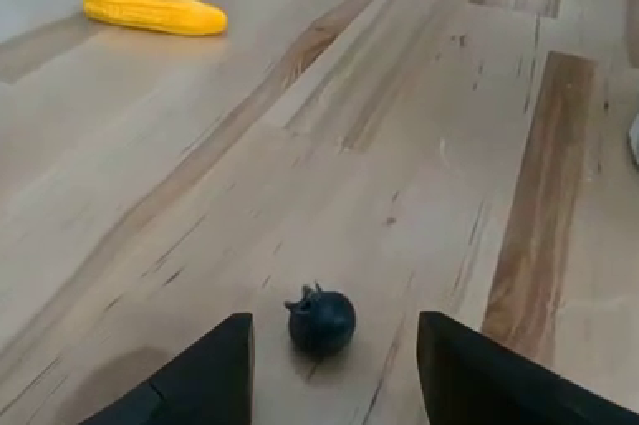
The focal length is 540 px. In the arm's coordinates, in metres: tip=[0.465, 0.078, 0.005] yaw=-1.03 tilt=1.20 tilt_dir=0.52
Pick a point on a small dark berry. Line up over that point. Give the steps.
Small dark berry: pixel (321, 323)
Where the gripper would land: (340, 355)
Gap right in the picture ~ -0.004 m
Gap up in the picture ~ 0.005 m
Picture right, in the arm's axes = (cos(yaw), sin(yaw)) = (cos(-1.03), sin(-1.03)) = (0.515, -0.857)
Picture up, in the arm's axes = (-sin(yaw), cos(yaw)) = (0.857, 0.515)
Move = gap right * picture right + gap up * picture up = -0.004 * (0.515, -0.857) + 0.005 * (0.857, 0.515) = (0.002, 0.006) m
Target = tip + move = (0.465, 0.078) + (0.002, 0.006) = (0.467, 0.084) m
Distance to move = sqrt(0.002**2 + 0.006**2) = 0.006 m
Lined up to begin with (within 0.02 m)? 0.006 < 0.02, so yes
